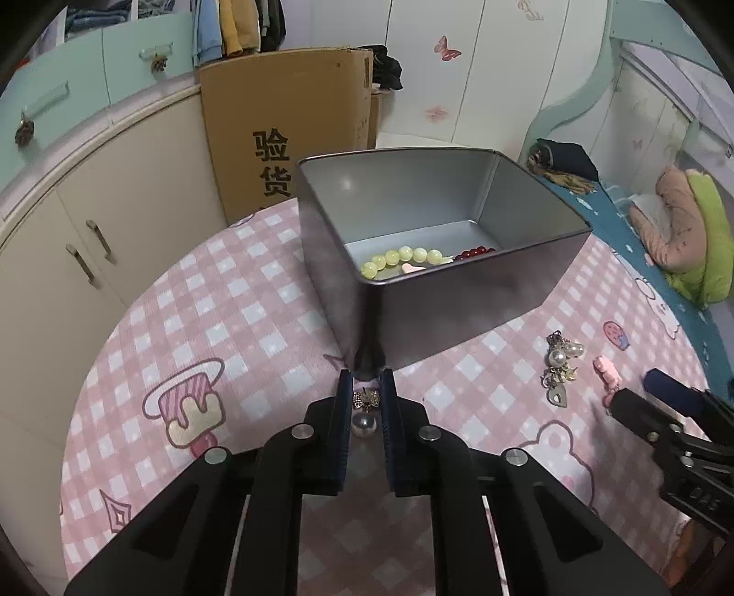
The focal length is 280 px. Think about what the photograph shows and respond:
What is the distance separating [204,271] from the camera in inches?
6.61

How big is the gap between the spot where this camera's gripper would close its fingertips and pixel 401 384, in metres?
0.016

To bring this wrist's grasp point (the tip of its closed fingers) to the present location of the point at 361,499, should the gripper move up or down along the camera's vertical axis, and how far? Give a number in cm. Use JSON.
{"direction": "down", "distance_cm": 4.5}

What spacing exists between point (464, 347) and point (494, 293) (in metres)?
0.043

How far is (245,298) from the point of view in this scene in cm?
15.7

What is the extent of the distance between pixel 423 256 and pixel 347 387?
0.320 ft

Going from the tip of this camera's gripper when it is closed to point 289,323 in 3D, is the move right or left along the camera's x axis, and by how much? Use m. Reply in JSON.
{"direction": "left", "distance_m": 0.043}

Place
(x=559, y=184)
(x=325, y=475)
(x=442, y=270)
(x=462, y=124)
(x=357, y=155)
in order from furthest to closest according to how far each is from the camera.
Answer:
(x=462, y=124) → (x=559, y=184) → (x=357, y=155) → (x=442, y=270) → (x=325, y=475)

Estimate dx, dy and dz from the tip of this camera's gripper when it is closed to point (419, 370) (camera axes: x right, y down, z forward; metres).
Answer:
(0.025, -0.004, 0.007)

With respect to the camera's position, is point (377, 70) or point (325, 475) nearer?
point (325, 475)

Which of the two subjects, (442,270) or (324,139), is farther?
(324,139)

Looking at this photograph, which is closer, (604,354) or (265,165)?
(604,354)

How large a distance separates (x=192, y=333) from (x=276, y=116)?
695 millimetres

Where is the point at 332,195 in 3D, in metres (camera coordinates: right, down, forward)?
(-0.020, -0.062, 0.148)

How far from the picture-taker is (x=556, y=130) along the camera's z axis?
1007 mm

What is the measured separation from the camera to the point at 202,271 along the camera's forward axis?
168 mm

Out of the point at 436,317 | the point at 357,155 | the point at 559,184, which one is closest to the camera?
the point at 436,317

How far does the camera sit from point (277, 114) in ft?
1.920

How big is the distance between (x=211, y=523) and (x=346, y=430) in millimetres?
51

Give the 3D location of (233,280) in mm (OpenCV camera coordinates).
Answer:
(-85, -17, 165)

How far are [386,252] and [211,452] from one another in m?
0.156

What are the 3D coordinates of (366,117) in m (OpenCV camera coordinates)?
(-0.008, -0.602, 0.755)

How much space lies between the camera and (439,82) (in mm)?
989

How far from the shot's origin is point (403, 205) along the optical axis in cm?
17.7

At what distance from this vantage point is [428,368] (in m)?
0.138

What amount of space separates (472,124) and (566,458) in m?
1.486

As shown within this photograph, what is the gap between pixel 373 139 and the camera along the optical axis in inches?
39.23
